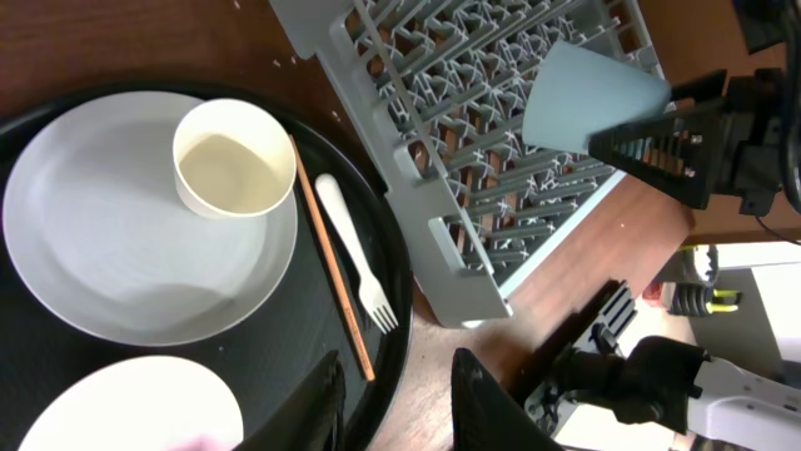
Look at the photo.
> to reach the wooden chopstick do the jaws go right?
nope
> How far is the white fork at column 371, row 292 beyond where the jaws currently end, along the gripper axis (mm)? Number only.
255
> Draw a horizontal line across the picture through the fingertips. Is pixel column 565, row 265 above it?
yep
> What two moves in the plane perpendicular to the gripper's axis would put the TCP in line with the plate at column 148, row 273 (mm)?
187 left / 91 down
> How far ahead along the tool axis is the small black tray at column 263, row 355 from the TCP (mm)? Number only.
186
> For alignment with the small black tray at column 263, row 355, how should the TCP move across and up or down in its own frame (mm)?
115 left / 173 down
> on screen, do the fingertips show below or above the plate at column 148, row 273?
below
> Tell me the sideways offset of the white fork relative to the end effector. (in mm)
29 left
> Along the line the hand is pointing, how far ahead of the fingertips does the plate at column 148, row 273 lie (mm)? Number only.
182
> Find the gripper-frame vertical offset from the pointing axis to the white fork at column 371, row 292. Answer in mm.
158 down
